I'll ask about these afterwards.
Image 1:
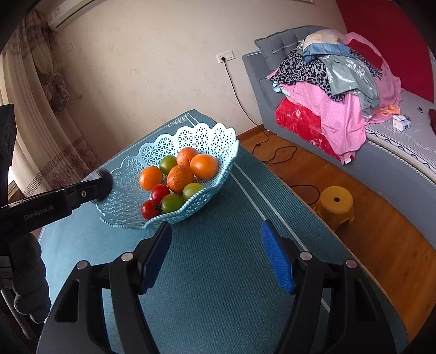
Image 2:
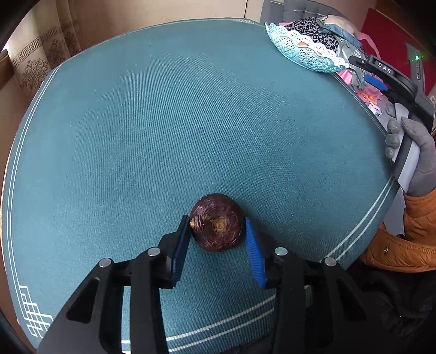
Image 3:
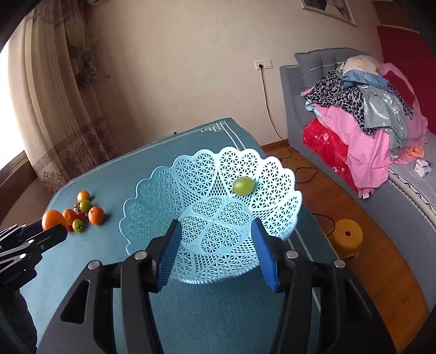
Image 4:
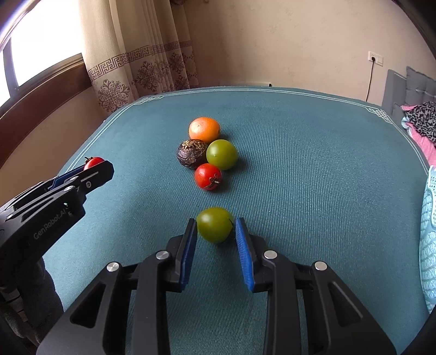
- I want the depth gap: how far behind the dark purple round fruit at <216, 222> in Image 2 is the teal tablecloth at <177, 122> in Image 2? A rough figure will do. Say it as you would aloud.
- four centimetres
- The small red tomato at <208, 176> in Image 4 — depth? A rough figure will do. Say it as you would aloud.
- sixteen centimetres
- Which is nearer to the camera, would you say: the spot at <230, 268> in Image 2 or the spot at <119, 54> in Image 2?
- the spot at <230, 268> in Image 2
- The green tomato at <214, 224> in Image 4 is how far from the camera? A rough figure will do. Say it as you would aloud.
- twelve centimetres
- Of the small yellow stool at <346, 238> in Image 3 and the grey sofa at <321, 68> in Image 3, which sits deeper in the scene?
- the grey sofa
